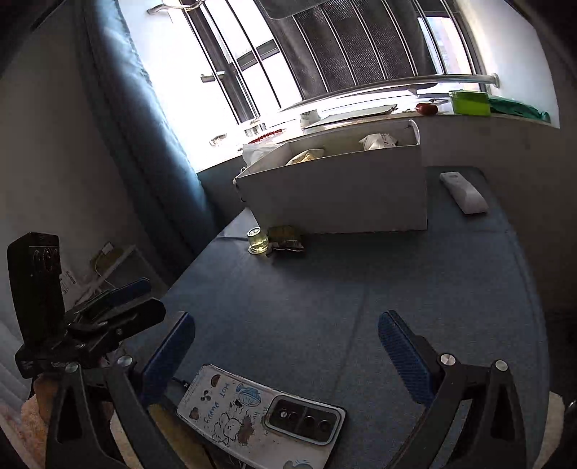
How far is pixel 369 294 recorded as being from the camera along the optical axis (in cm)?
21.9

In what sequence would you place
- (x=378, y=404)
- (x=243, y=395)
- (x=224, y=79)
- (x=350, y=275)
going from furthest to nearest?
(x=224, y=79) → (x=350, y=275) → (x=243, y=395) → (x=378, y=404)

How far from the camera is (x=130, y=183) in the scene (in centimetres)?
65.8

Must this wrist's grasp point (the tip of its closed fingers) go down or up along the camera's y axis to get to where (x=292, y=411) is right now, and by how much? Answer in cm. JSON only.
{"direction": "down", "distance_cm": 9.1}

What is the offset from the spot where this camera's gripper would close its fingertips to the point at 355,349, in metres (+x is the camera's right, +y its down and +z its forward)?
(0.062, 0.053, 0.048)

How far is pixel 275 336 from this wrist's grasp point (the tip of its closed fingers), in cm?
10.9

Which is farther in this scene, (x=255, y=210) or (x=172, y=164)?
(x=172, y=164)

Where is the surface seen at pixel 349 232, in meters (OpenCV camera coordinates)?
(0.095, -0.025, 0.314)

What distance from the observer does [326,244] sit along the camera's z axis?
315 mm

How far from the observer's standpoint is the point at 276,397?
6.16 inches

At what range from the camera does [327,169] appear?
0.870ft

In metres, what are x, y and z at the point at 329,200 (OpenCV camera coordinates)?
(0.061, -0.067, 0.294)

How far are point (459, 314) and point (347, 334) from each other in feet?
0.371

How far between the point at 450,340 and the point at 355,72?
3.047 feet

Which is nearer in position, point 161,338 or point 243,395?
point 161,338

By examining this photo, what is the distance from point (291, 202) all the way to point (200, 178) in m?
0.568

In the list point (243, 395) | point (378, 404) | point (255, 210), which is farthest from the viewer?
point (255, 210)

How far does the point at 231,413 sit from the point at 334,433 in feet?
0.299

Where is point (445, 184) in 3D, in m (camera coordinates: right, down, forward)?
(0.285, -0.115, 0.306)

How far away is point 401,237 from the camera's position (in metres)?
0.264

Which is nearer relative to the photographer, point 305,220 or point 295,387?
point 295,387

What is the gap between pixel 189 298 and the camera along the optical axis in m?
0.335

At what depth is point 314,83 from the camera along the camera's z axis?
73.8 cm

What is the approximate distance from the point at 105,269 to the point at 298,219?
0.885 meters

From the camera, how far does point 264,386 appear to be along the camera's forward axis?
0.171m

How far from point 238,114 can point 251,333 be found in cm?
113.3

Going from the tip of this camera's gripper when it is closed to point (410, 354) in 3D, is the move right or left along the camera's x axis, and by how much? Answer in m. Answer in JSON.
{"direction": "right", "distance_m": 0.048}
